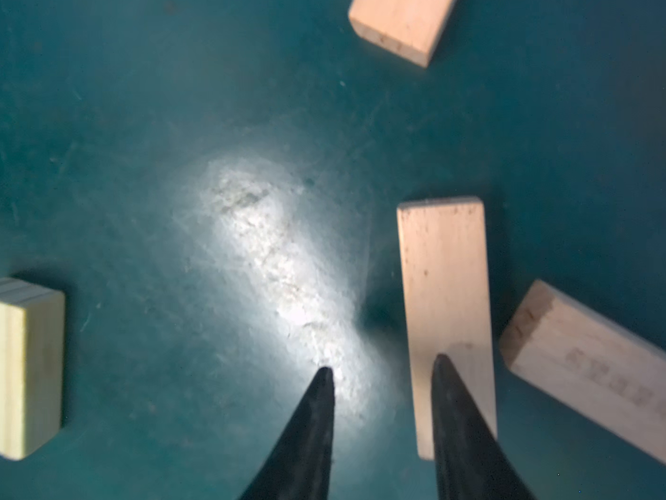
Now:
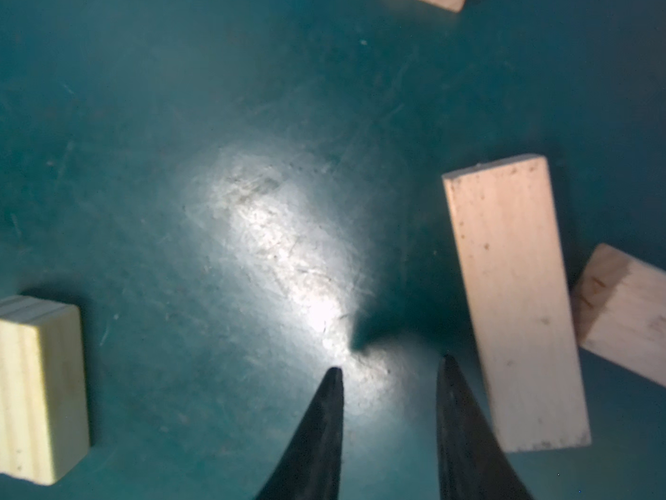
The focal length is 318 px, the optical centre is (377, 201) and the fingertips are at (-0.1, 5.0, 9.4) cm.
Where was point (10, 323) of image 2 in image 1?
out of view
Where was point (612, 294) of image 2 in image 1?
[537, 325]
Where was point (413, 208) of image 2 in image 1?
[375, 232]
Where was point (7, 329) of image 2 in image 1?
out of view
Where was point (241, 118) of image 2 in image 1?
[229, 137]
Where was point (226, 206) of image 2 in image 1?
[209, 214]
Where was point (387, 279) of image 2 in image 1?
[348, 293]
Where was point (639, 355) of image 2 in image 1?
[558, 381]
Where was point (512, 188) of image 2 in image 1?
[452, 225]
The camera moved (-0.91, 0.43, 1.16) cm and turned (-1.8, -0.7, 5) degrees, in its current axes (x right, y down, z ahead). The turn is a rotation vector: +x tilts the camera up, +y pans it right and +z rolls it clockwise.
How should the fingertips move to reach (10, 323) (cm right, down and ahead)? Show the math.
Match in image 1: out of view, so can't triangulate
Depth ≈ 10.4 cm
Right of the camera ≈ -12.0 cm
Down from the camera ≈ 3.8 cm
Offset = (right, down, depth) - fingertips = (-12.0, 3.8, 10.4) - (-0.1, 5.0, 9.4) = (-11.9, -1.2, 1.0) cm
Between the fingers? no
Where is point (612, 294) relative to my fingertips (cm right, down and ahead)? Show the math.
Match in image 1: (537, 325)
Lens distortion: small
With the camera's turn undone = (537, 325) rotated by (1.8, 0.7, -5) degrees = (550, 300)
Shift in x = 550 - 612 = -62 px
Pixels from centre = 550 - 377 = 173 px
Depth = (focal length * move right - pixels from centre * move ahead) / shift = (318 * (-0.91) - 173 * 1.16) / (-62) = (-289.38 - 200.68) / (-62) = -490.06 / (-62) = 7.9 cm
Right of the camera = (x - centre x) * depth / focal length = (612 - 377) * 7.9 / 318 = 5.8 cm
Down from the camera = (y - centre y) * depth / focal length = (294 - 201) * 7.9 / 318 = 2.3 cm
Offset = (right, down, depth) - fingertips = (5.8, 2.3, 7.9) - (-0.1, 5.0, 9.4) = (5.9, -2.7, -1.5) cm
Between the fingers? no
